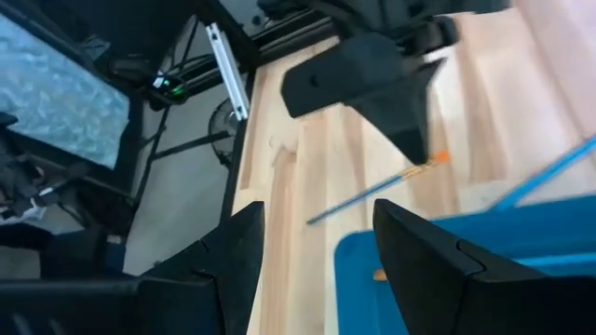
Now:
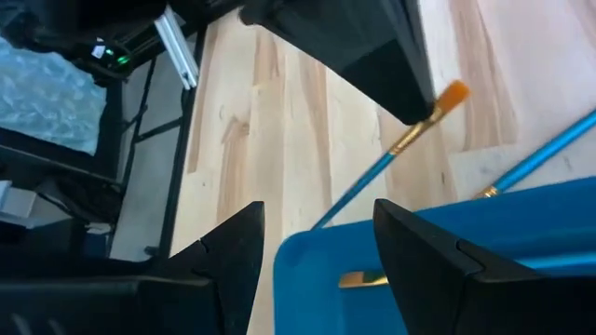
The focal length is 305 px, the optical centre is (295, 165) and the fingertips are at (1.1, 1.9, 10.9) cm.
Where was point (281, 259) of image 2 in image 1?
[340, 254]
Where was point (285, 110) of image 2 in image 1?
[328, 145]
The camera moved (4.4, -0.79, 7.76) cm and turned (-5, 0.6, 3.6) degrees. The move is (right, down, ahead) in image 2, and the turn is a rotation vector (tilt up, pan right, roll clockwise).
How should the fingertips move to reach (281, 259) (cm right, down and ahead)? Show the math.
In image 1: (340, 254)
Lens distortion: small
Without the rotation = (340, 254) rotated by (5, -0.6, -3.6) degrees = (340, 223)
Disparity in x = 340 − 281 = 59 px
Pixels from centre = 340 − 295 = 45 px
Depth = (focal length × move right − pixels from centre × move ahead) / disparity = (305 × 4.4 − 45 × 7.76) / 59 = (1342 − 349.2) / 59 = 992.8 / 59 = 16.8 cm
Right of the camera = (x − centre x) × depth / focal length = (281 − 295) × 16.8 / 305 = -0.8 cm
Down from the camera = (y − centre y) × depth / focal length = (259 − 165) × 16.8 / 305 = 5.2 cm
Offset = (right, down, depth) − fingertips = (-0.8, 5.2, 16.8) − (1.1, 1.9, 10.9) = (-1.9, 3.3, 5.9) cm
Would closing now pinch that exact spot? no
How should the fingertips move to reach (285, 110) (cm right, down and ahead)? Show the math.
In image 1: (328, 145)
Lens distortion: small
Without the rotation = (328, 145) rotated by (5, -0.6, -3.6) degrees = (323, 116)
Disparity in x = 323 − 285 = 38 px
Pixels from centre = 323 − 295 = 28 px
Depth = (focal length × move right − pixels from centre × move ahead) / disparity = (305 × 4.4 − 28 × 7.76) / 38 = (1342 − 217.28) / 38 = 1124.72 / 38 = 29.6 cm
Right of the camera = (x − centre x) × depth / focal length = (285 − 295) × 29.6 / 305 = -1.0 cm
Down from the camera = (y − centre y) × depth / focal length = (110 − 165) × 29.6 / 305 = -5.3 cm
Offset = (right, down, depth) − fingertips = (-1.0, -5.3, 29.6) − (1.1, 1.9, 10.9) = (-2.1, -7.2, 18.7) cm
Would closing now pinch that exact spot? no
